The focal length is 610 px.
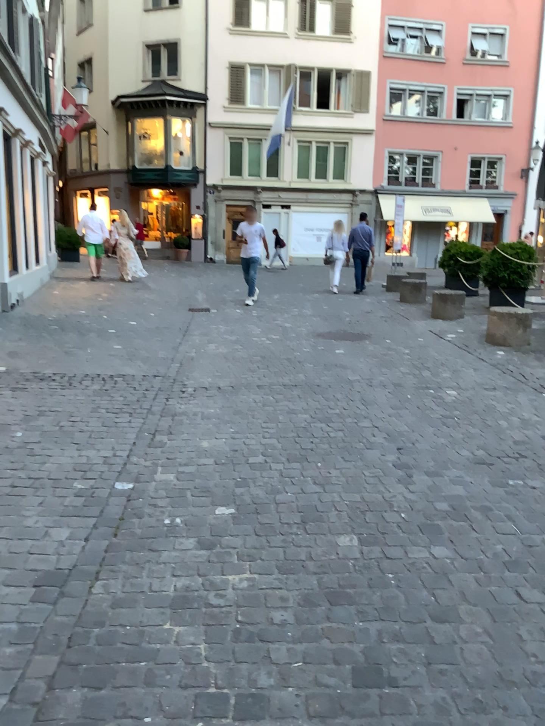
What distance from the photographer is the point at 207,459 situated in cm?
343

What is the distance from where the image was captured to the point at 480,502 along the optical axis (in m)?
2.92

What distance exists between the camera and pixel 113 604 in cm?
210

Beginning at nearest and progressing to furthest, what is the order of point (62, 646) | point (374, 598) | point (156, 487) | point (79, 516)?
point (62, 646)
point (374, 598)
point (79, 516)
point (156, 487)

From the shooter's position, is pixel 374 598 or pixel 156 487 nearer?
pixel 374 598

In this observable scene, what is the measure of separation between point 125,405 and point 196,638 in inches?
104

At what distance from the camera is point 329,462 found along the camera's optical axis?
3395mm

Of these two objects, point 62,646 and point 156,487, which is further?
point 156,487

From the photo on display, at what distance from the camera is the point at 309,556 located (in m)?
2.40

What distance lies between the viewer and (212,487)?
10.0 feet

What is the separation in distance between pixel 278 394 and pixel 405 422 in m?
1.07

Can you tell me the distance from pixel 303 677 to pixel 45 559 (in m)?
1.17

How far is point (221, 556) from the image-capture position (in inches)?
94.8

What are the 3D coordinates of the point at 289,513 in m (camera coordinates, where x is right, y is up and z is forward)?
(0.08, -0.73, 2.78)

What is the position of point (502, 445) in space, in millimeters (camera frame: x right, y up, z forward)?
(1430, -559, 3746)

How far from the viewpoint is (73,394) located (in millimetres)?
4605

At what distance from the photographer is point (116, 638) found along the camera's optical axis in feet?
6.32

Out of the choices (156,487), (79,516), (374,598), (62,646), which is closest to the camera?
(62,646)

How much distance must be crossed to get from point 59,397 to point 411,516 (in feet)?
9.42

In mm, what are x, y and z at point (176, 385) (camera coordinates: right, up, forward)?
(-775, -250, 4918)

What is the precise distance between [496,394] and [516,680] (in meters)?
3.47

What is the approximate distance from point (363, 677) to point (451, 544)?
911 millimetres

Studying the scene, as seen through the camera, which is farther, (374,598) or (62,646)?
(374,598)
